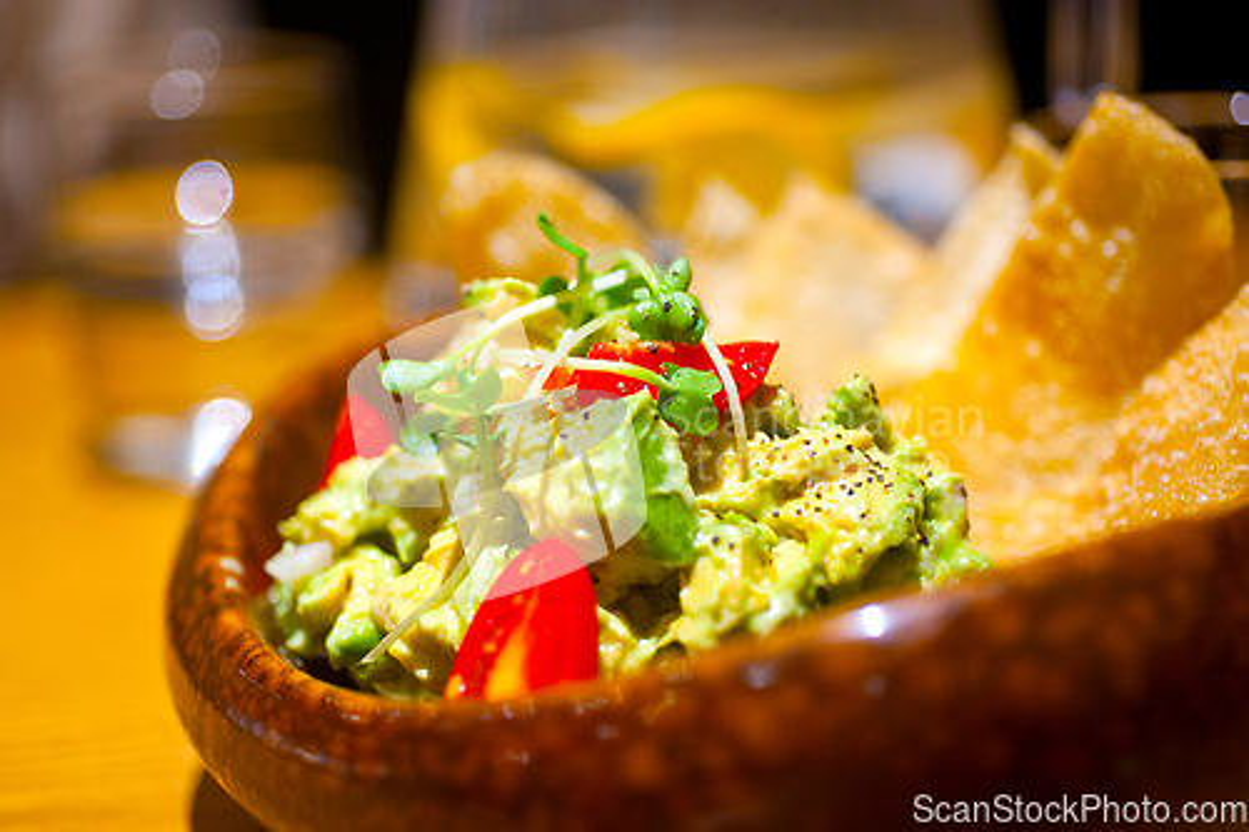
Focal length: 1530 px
depth of the tortilla chip at (1085, 316) ... 249 millimetres
pixel (1107, 625) range from camera ... 165 millimetres
viewer distance to the chopped vegetable piece at (680, 356) ... 216 millimetres
the chopped vegetable piece at (680, 356) to the tortilla chip at (1085, 316) dist ... 75 millimetres
camera range to pixel (1052, 708) ... 164 millimetres
pixel (588, 533) → pixel (1052, 708) length ... 62 millimetres
